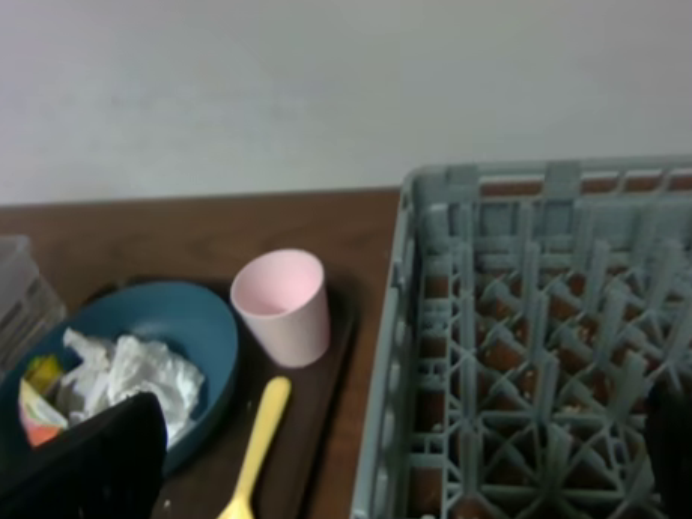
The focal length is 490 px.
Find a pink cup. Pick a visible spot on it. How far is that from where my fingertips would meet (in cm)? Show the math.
Where the fingertips would meet: at (394, 432), depth ≈ 9.5 cm
Pink cup: at (277, 294), depth ≈ 42.7 cm
Ahead = object depth - fingertip depth = 42.7 - 9.5 = 33.2 cm
Right of the fingertips ≈ -10.3 cm
Down from the fingertips ≈ 0.1 cm
Distance = √(ahead² + right² + down²) = √(33.2² + (-10.3)² + 0.1²) = 34.8 cm
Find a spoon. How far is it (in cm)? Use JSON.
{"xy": [268, 412], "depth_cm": 39.7}
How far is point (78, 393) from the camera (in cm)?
40.3
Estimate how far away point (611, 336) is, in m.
0.365
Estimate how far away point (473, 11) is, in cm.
48.3
